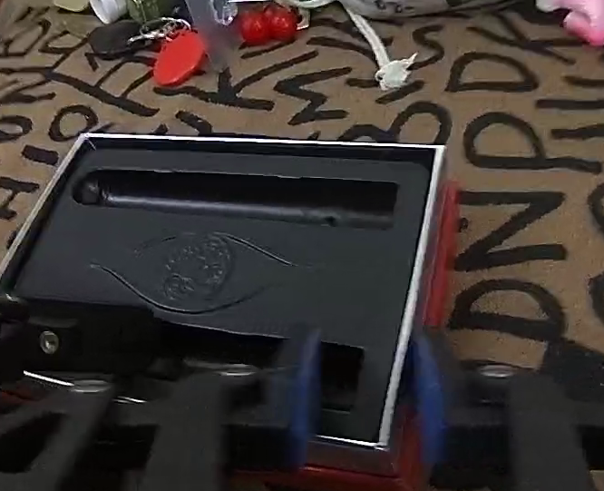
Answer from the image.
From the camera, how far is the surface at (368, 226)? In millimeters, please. Looks like 173 millimeters.
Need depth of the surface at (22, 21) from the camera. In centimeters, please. Its depth is about 38.8 centimeters.
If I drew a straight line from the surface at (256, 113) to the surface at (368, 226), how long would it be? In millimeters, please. 125 millimeters
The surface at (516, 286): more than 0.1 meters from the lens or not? Yes
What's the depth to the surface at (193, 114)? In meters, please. 0.290 meters, roughly.
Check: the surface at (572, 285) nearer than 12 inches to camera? Yes
